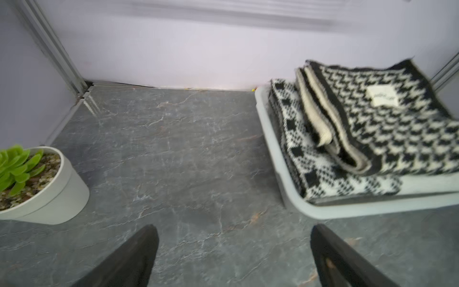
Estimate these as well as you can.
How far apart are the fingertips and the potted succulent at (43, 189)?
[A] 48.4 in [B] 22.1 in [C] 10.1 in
C
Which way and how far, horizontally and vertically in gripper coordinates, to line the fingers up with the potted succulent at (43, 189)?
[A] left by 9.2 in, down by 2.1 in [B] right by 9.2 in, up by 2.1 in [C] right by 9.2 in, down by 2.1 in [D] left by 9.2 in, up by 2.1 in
A
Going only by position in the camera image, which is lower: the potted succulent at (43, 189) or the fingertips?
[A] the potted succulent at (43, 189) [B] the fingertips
B
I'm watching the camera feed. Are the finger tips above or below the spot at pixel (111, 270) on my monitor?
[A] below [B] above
B
